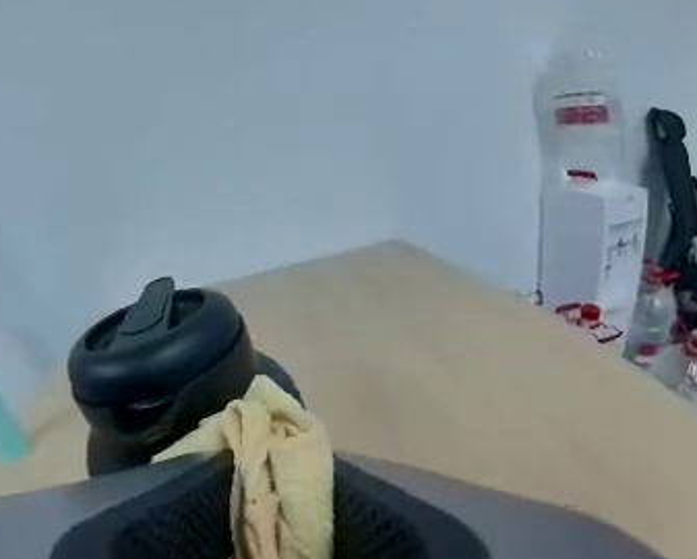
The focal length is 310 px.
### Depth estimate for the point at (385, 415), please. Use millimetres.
362 millimetres.

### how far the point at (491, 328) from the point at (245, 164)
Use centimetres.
80.0 centimetres.

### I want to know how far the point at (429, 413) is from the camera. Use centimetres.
35.8 centimetres.

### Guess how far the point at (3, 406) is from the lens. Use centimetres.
27.5 centimetres.

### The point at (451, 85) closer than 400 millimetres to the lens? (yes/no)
No.

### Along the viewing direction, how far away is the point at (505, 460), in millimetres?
282 millimetres.

